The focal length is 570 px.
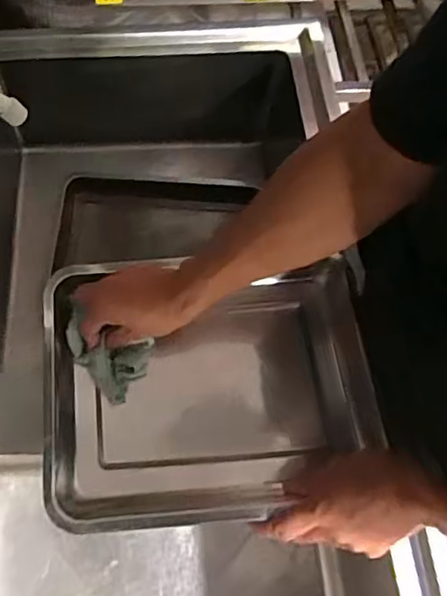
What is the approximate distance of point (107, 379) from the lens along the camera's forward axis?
0.657 m

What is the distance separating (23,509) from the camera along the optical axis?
3.081 feet

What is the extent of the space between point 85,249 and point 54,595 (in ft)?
1.693

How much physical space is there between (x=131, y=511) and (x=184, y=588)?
1.248 ft

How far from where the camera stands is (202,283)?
22.09 inches

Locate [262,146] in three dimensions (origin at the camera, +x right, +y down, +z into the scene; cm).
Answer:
(7.5, -31.7, 115.8)

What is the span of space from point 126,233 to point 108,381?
0.450 m

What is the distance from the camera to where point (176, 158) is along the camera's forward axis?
1129 mm

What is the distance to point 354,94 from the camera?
1.178 meters

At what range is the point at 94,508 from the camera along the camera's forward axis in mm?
631

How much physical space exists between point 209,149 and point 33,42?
16.78 inches

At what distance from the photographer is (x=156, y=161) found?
3.653 feet

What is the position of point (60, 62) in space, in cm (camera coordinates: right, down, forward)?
(-27.2, -39.4, 86.8)

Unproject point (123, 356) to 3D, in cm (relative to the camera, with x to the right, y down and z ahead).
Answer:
(-11.8, 5.7, 66.9)

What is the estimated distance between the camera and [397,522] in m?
0.610

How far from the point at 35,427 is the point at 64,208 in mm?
440

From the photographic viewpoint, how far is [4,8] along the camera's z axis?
1.188 metres
